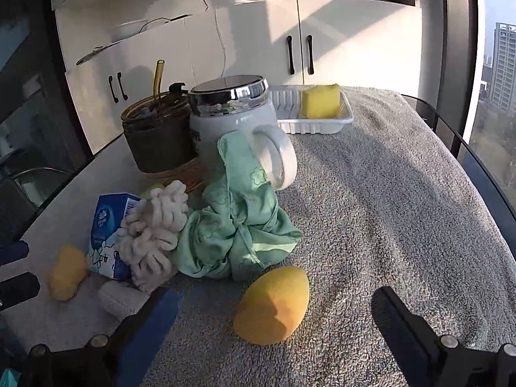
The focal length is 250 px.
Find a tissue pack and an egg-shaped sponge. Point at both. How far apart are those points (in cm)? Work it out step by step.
Tissue pack: at (104, 260), depth ≈ 17.7 cm
Egg-shaped sponge: at (273, 306), depth ≈ 13.5 cm
Offset across the image ≈ 14.3 cm
Depth offset = 17.7 - 13.5 = 4.2 cm
Distance = sqrt(offset across the image^2 + depth offset^2) = sqrt(14.3^2 + 4.2^2) = 14.9 cm
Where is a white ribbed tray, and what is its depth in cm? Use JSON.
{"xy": [287, 101], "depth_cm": 49.8}
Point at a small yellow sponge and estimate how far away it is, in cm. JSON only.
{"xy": [321, 101], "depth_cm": 39.1}
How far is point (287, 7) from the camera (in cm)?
55.9
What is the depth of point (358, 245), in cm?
20.3
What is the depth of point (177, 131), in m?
0.234
